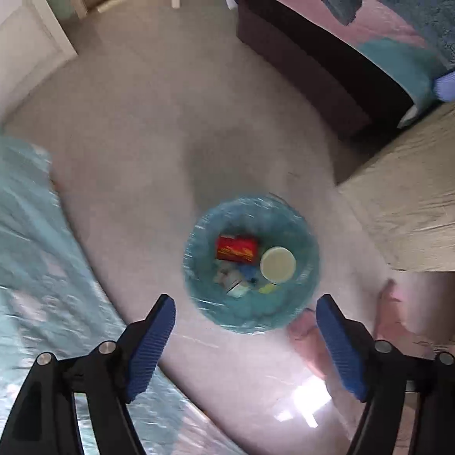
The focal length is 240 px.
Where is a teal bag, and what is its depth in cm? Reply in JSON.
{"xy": [285, 310], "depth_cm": 41.6}
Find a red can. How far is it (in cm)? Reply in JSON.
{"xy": [236, 248], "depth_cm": 53.4}
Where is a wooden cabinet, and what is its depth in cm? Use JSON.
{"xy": [438, 201], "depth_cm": 35.3}
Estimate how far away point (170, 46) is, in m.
0.709
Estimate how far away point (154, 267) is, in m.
0.628
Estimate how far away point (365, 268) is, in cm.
68.8
